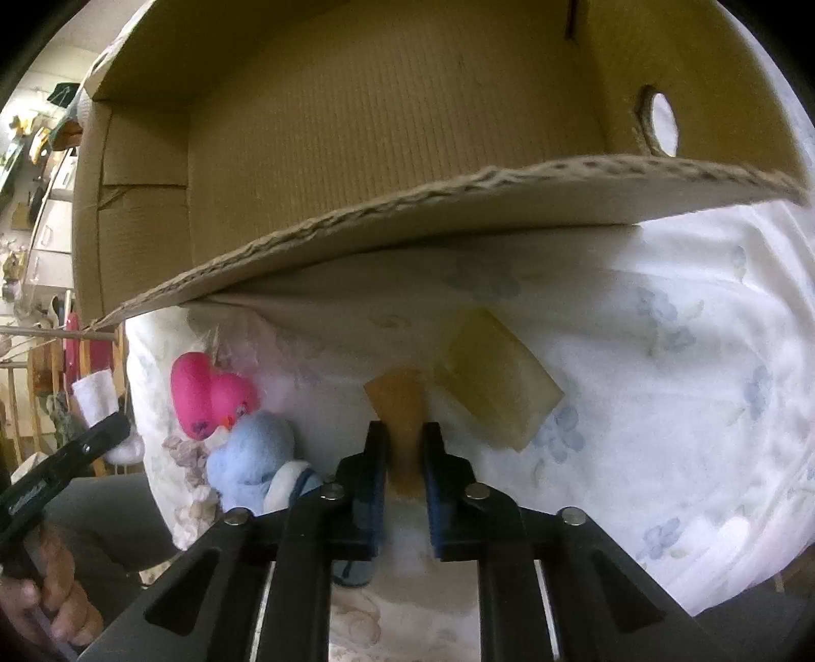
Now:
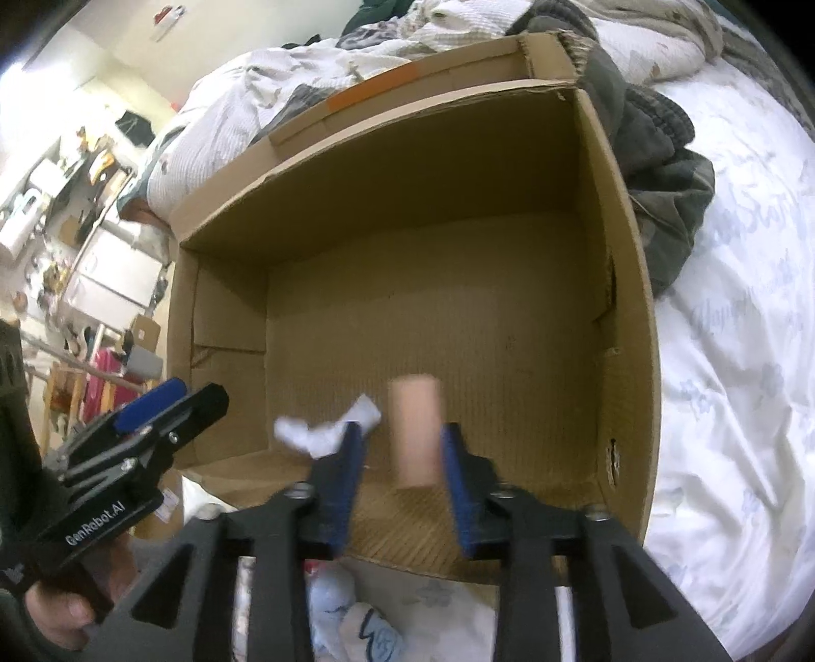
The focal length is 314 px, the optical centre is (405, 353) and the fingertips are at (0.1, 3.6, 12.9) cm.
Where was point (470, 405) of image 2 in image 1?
[422, 133]
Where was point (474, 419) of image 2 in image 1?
[430, 148]
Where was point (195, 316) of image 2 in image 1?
[106, 159]
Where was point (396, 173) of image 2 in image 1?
out of view
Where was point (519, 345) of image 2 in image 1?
[473, 59]
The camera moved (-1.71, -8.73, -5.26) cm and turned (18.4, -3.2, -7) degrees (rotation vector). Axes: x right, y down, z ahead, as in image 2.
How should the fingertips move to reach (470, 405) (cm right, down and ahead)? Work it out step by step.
Match in image 1: (422, 133)
Lens distortion: too large to triangulate
Estimated depth ≈ 19.0 cm
Right of the camera ≈ 4.1 cm
Down from the camera ≈ 3.2 cm
Offset = (right, down, depth) − fingertips = (4.1, 3.2, 19.0) − (0.1, 3.6, 12.9) = (4.0, -0.4, 6.1) cm
Would closing now pinch that exact spot? no
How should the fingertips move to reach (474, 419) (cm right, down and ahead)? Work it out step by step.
Match in image 1: (430, 148)
Lens distortion: too large to triangulate
Estimated depth ≈ 18.8 cm
Right of the camera ≈ 4.3 cm
Down from the camera ≈ 4.1 cm
Offset = (right, down, depth) − fingertips = (4.3, 4.1, 18.8) − (0.1, 3.6, 12.9) = (4.2, 0.5, 5.9) cm
Would closing now pinch that exact spot? no
